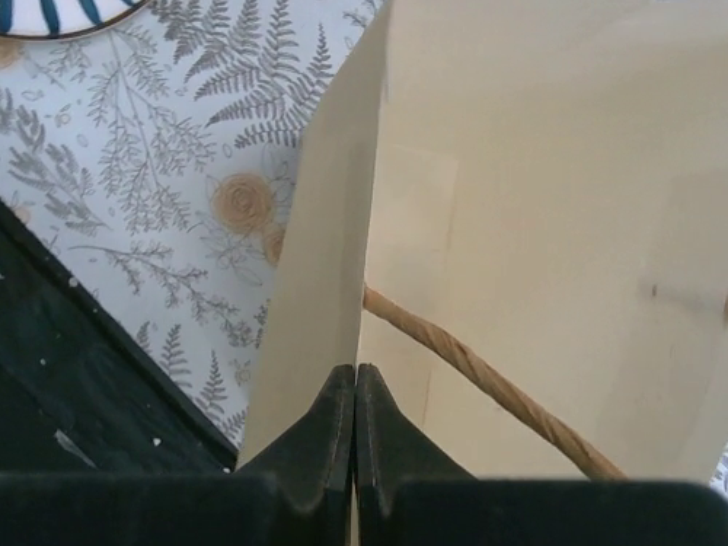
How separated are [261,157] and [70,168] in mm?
121

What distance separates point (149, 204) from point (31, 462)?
189mm

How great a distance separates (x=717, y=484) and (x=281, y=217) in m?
0.42

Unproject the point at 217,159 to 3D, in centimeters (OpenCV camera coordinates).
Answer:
(-9.7, -7.5, 38.2)

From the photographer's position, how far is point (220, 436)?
0.39 m

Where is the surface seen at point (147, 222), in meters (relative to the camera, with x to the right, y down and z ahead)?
(-0.142, -0.033, 0.376)

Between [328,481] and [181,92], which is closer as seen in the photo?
[328,481]

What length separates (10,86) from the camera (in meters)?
0.36

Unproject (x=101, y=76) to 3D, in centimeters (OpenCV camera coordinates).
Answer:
(-16.7, -12.4, 36.7)

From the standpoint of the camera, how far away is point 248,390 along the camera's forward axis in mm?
392

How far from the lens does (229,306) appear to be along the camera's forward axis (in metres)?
0.39

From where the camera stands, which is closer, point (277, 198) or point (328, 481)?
point (328, 481)

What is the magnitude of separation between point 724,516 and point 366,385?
9.6 centimetres

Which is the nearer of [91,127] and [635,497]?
[635,497]

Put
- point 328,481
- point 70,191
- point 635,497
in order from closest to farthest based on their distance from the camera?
point 635,497
point 328,481
point 70,191

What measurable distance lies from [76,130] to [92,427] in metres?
0.19

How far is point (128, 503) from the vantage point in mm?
32

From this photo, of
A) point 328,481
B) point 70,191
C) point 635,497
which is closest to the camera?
point 635,497

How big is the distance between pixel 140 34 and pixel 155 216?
11.5 centimetres

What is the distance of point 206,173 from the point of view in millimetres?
381

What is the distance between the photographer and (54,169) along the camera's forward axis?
14.34 inches

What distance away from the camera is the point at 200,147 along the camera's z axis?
1.245ft

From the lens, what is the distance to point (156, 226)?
377 millimetres
